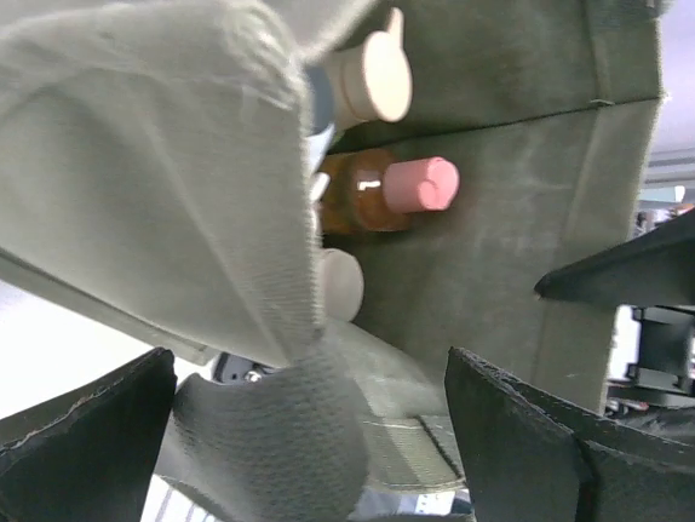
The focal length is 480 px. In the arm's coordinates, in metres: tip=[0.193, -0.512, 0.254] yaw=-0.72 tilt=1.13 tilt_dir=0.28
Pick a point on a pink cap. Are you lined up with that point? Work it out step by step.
Pink cap: pixel (421, 184)
Going straight down, the gripper lands at: (42, 320)
Gap right in the image ~ 0.136 m
Gap up in the image ~ 0.082 m
Image right, in the arm's axes = (cos(yaw), sin(yaw)) = (cos(-0.72), sin(-0.72)) = (0.752, -0.659)
Image up, in the arm's axes = (-sin(yaw), cos(yaw)) = (0.659, 0.752)
Move = gap right * image right + gap up * image up = 0.136 * (0.752, -0.659) + 0.082 * (0.659, 0.752) = (0.156, -0.028) m
Target = tip + move = (0.193, -0.512) + (0.156, -0.028) = (0.349, -0.540) m
Distance to move = sqrt(0.156**2 + (-0.028)**2) = 0.158 m
Lined up (within 0.02 m)? 0.158 >= 0.02, so no
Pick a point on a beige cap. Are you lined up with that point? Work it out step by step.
Beige cap: pixel (371, 75)
Going straight down, the gripper lands at: (42, 320)
Gap right in the image ~ 0.100 m
Gap up in the image ~ 0.135 m
Image right, in the arm's axes = (cos(yaw), sin(yaw)) = (cos(-0.72), sin(-0.72)) = (0.752, -0.659)
Image up, in the arm's axes = (-sin(yaw), cos(yaw)) = (0.659, 0.752)
Move = gap right * image right + gap up * image up = 0.100 * (0.752, -0.659) + 0.135 * (0.659, 0.752) = (0.164, 0.036) m
Target = tip + move = (0.193, -0.512) + (0.164, 0.036) = (0.357, -0.476) m
Distance to move = sqrt(0.164**2 + 0.036**2) = 0.168 m
Lined up (within 0.02 m)? 0.168 >= 0.02, so no
